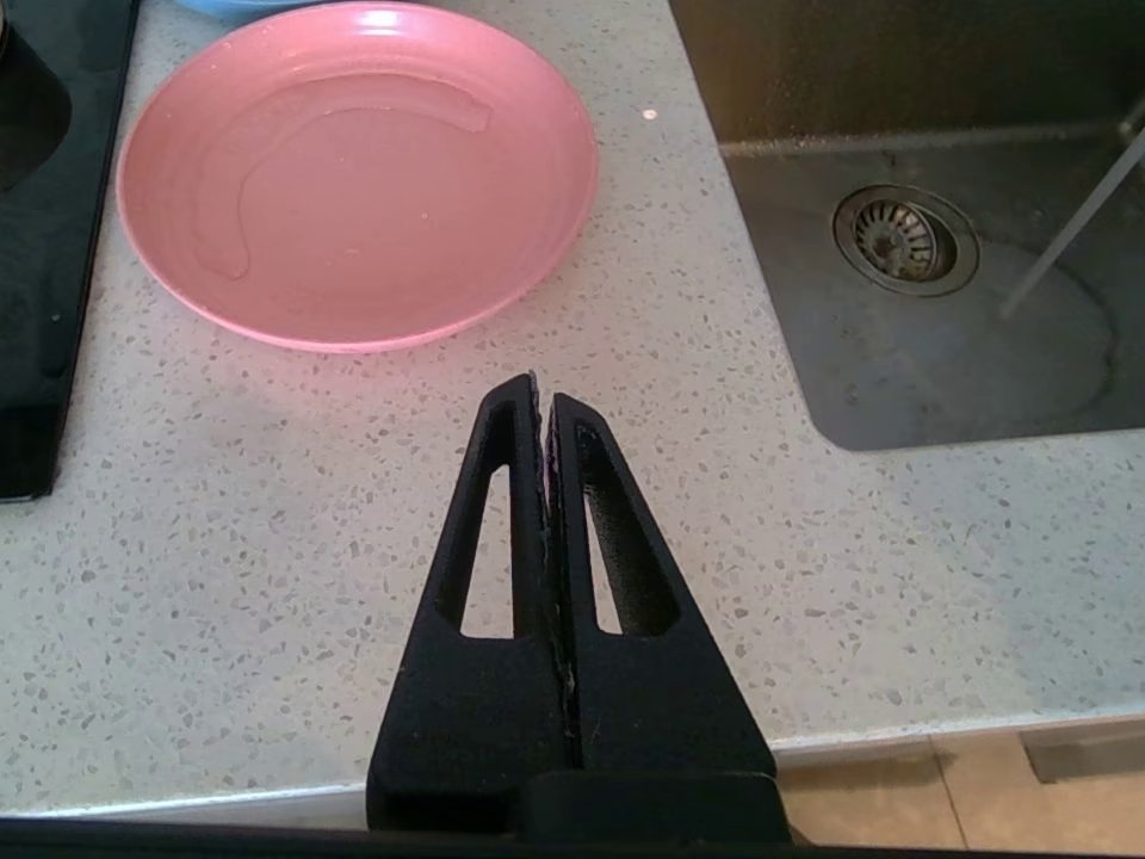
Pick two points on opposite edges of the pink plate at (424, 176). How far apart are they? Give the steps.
True size ≈ 20.5 cm
Opposite edges: (118, 176), (596, 176)
Apparent size = 596 − 118 = 478 px
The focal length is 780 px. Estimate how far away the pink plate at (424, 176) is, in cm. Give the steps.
Depth = focal length × true size ÷ apparent size = 780 × 20.5 ÷ 478 = 33.5 cm
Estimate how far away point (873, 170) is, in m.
0.678
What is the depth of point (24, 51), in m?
0.400
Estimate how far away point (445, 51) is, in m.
0.386
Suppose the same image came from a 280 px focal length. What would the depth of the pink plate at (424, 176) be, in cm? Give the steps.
Depth = focal length × true size ÷ apparent size = 280 × 20.5 ÷ 478 = 12.0 cm
